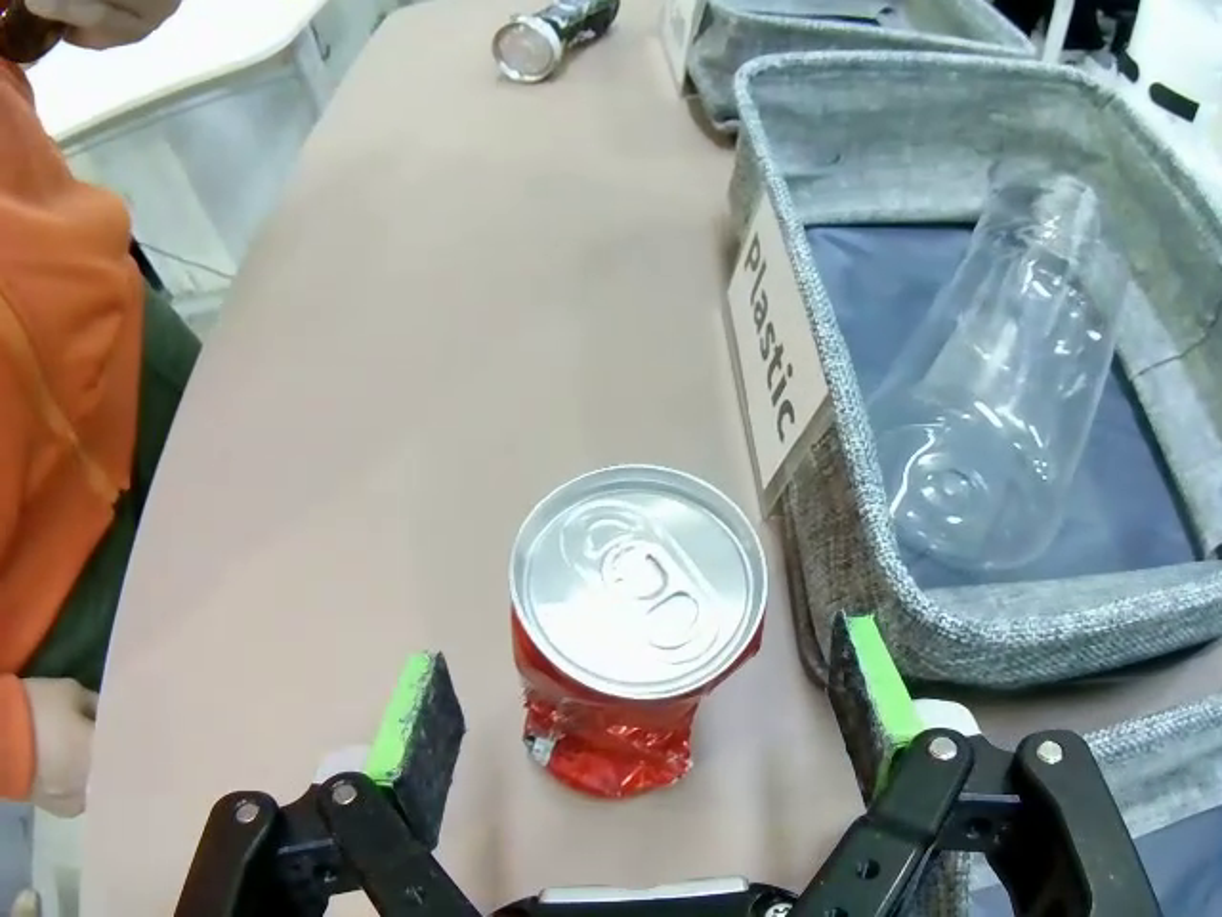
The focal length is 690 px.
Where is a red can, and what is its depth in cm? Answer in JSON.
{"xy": [638, 572], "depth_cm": 13.5}
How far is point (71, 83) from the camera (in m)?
0.790
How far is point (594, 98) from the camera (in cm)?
45.8
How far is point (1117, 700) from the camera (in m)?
0.213
